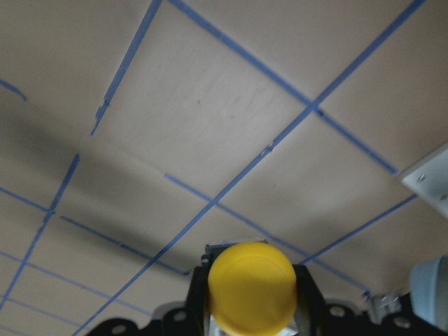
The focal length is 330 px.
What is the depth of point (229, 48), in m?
0.394
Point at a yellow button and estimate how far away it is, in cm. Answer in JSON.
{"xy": [253, 287], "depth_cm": 13.8}
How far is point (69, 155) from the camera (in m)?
0.495
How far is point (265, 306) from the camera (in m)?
0.136
